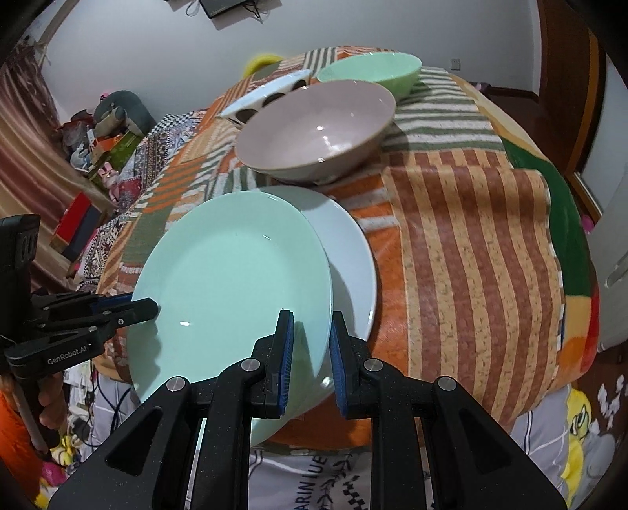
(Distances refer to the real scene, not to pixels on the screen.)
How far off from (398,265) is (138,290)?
0.686ft

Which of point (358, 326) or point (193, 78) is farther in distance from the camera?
point (193, 78)

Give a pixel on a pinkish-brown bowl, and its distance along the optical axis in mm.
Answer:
[314,129], 242 mm

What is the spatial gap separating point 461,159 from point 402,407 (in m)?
0.201

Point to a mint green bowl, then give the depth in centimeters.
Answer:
(369, 73), 27.3 centimeters

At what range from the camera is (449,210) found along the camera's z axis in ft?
0.516

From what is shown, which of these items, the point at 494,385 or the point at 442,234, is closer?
the point at 494,385

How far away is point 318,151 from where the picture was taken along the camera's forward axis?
236mm

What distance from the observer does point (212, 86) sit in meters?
1.189

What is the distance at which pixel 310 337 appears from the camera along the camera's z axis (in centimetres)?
11.1

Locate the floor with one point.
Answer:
(525, 116)

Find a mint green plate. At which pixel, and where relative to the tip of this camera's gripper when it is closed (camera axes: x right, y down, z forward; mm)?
(235, 283), offset (-48, -22, 24)

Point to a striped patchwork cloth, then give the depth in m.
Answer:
(451,243), 0.154 m

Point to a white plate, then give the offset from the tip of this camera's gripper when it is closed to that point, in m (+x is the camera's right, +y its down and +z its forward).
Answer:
[349, 251], offset (0.026, -0.043, 0.027)

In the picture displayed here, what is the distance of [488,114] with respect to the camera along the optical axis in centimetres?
18.8

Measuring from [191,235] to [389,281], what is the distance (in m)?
0.154

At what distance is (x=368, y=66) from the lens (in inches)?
10.57

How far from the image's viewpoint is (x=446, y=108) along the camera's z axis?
0.204m

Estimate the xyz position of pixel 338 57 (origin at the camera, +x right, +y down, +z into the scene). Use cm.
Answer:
(8.7, -57.8, 50.3)

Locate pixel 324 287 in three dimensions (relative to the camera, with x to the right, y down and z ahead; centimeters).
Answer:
(0.8, 1.3, 11.6)

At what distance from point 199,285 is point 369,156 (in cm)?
16.4

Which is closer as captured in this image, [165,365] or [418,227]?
[165,365]

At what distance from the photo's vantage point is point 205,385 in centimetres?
6.6
